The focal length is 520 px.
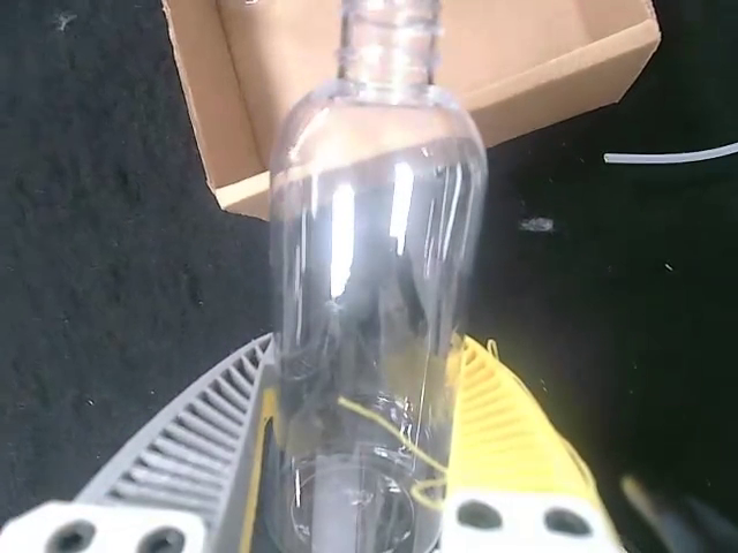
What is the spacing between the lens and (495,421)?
0.099 m

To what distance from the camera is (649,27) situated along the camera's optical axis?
0.153 m

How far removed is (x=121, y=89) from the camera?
288 millimetres

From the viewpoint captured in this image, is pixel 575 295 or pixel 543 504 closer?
pixel 543 504

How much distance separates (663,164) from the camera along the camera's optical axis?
0.684 feet

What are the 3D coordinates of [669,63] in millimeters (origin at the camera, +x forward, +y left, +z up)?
(211, -126, 83)

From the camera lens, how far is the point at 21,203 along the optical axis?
0.992ft

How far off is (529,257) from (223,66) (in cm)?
16.1

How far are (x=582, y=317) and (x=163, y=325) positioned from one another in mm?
198

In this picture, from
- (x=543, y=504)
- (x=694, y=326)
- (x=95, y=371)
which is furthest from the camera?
(x=95, y=371)

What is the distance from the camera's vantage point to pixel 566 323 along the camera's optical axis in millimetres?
214

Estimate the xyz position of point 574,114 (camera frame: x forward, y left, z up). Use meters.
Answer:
(0.214, -0.089, 0.063)

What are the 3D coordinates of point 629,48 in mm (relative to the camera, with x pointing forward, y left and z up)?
(155, -81, 65)

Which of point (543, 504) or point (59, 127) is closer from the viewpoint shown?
point (543, 504)

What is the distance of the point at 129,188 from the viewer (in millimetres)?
282

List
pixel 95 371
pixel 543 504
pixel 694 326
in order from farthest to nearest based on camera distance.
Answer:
pixel 95 371
pixel 694 326
pixel 543 504

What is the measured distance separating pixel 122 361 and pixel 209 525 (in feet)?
0.728

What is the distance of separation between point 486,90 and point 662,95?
0.309 ft

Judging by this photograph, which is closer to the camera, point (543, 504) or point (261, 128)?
point (543, 504)

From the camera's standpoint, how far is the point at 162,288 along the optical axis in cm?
27.0

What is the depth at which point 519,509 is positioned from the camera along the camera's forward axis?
2.96 inches

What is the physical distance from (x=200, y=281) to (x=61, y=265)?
8.8 cm

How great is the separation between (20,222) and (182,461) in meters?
0.276
